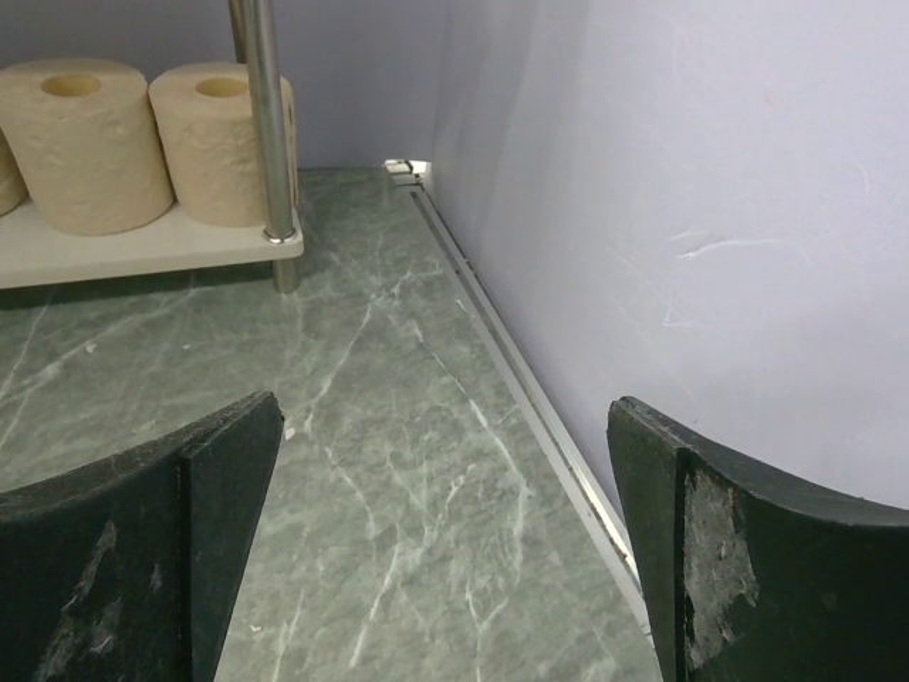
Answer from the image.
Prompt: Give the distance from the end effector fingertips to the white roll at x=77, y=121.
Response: ~43.1 centimetres

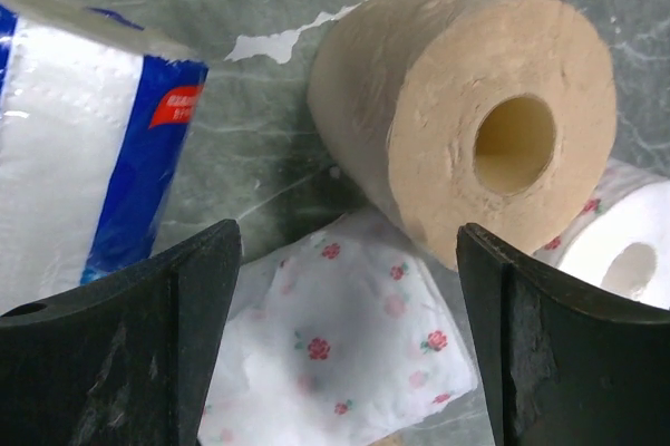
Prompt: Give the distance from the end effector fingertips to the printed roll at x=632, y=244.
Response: ~15.8 centimetres

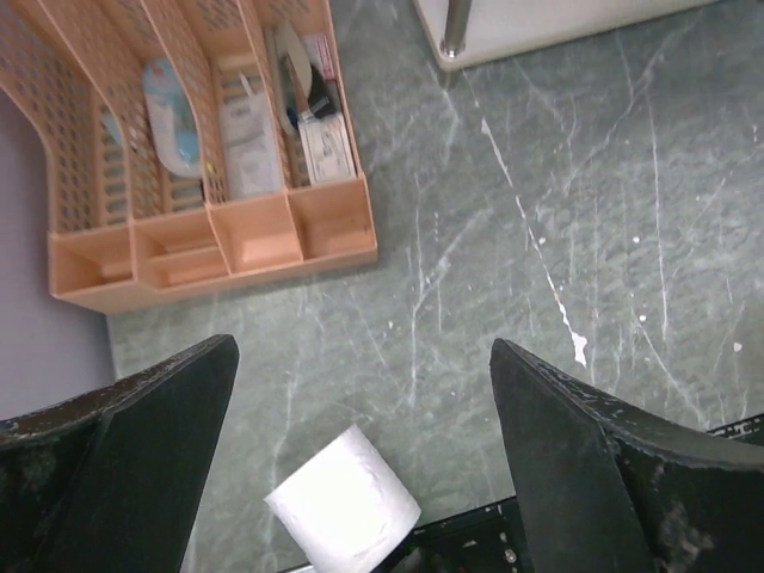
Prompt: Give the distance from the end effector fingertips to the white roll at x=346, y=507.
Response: ~29.7 centimetres

